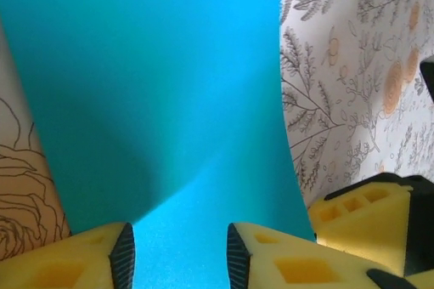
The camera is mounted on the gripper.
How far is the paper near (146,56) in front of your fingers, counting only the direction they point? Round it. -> 2 cm
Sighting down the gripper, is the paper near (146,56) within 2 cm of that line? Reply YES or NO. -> NO
